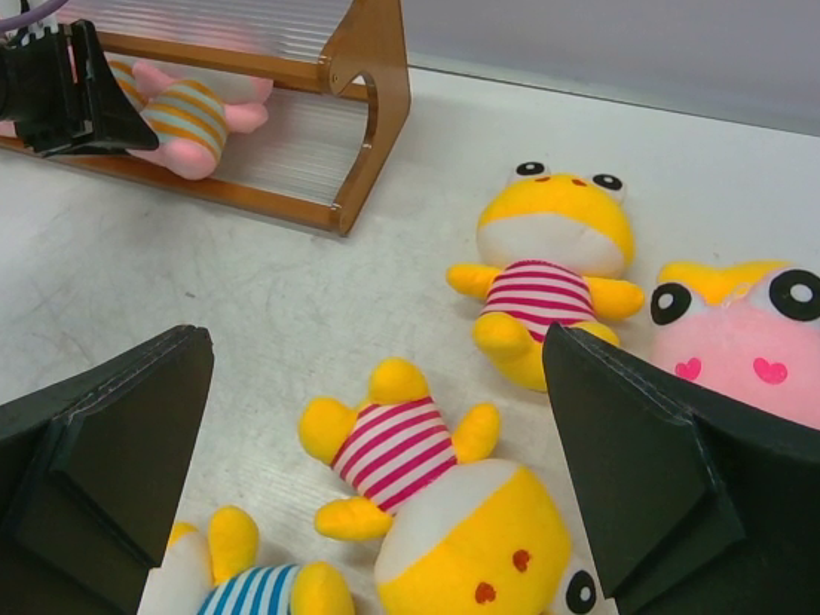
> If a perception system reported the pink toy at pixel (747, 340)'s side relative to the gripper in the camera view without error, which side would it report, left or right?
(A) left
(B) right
B
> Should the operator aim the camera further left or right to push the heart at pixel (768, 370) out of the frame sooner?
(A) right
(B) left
B
